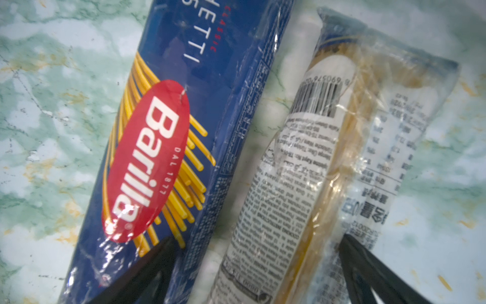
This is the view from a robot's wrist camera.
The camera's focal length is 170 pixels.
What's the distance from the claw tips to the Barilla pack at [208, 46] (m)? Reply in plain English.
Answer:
Estimated at 0.104 m.
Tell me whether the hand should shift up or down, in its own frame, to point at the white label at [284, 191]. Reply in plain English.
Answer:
In the tool frame, the vertical direction toward the white label at [284, 191] is up.
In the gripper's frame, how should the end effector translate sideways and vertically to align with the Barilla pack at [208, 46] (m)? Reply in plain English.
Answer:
It's 0.023 m to the left and 0.093 m up.
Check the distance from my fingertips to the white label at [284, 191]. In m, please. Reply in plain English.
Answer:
That's about 0.035 m.
